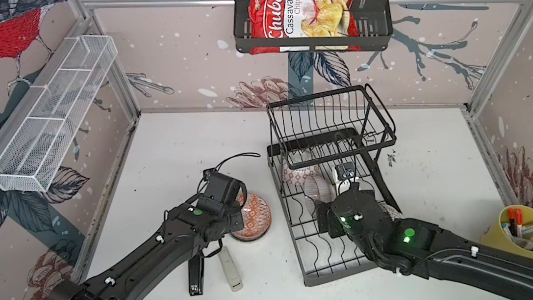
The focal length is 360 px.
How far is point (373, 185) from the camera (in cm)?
100.8
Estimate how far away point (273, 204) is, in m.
0.99
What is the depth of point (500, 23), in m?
1.03
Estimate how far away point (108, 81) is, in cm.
112.9
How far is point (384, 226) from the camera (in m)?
0.58
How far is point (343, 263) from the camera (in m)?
0.86
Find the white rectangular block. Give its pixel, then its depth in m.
(234, 278), 0.831 m
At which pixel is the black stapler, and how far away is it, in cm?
(194, 262), 84.5 cm
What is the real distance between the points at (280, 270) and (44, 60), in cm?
76.1
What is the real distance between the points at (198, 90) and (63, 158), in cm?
56.3
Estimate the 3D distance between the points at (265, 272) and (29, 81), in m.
0.70
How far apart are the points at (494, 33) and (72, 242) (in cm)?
132.3
